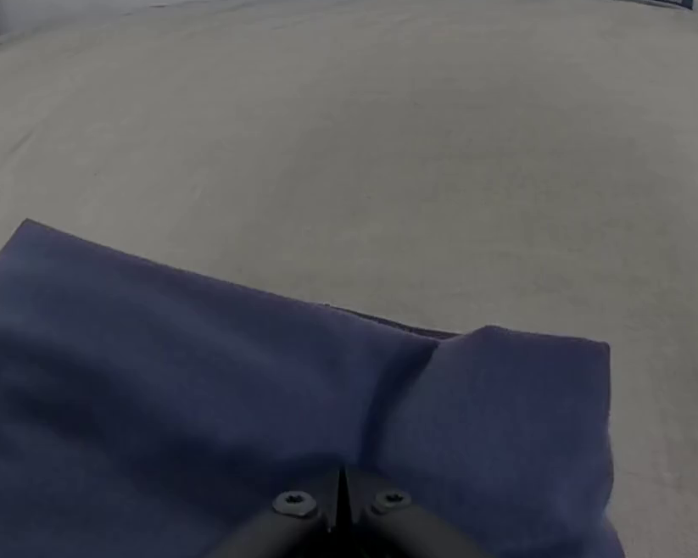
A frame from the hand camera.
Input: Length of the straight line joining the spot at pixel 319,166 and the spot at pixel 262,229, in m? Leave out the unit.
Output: 0.061
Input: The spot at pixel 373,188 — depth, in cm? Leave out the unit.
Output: 24.7
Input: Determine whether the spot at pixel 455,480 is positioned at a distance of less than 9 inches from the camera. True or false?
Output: true
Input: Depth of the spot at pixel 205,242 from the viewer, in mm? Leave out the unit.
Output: 224
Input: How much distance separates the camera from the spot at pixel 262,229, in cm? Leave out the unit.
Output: 22.9
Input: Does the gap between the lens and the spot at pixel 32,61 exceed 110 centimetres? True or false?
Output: false
